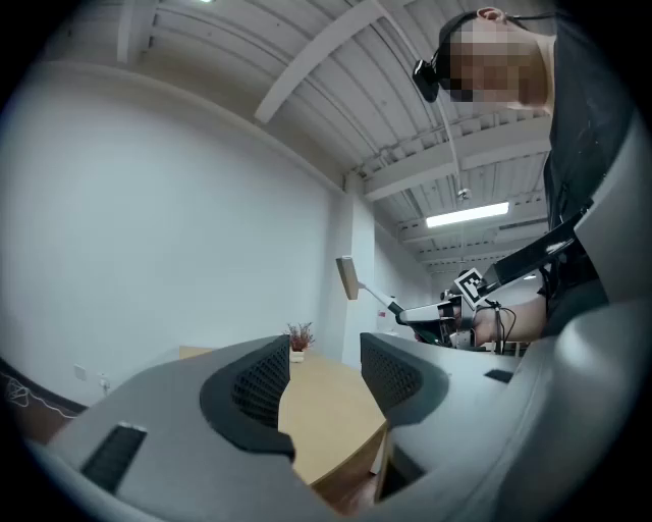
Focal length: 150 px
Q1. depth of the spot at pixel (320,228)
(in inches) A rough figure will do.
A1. 71

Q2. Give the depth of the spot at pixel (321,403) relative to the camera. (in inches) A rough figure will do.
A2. 21

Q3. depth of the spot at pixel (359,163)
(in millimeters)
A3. 2080

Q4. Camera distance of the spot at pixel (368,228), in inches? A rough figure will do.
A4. 84

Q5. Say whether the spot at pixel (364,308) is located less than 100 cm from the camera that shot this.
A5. no

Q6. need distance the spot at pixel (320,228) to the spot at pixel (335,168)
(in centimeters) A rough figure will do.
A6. 100

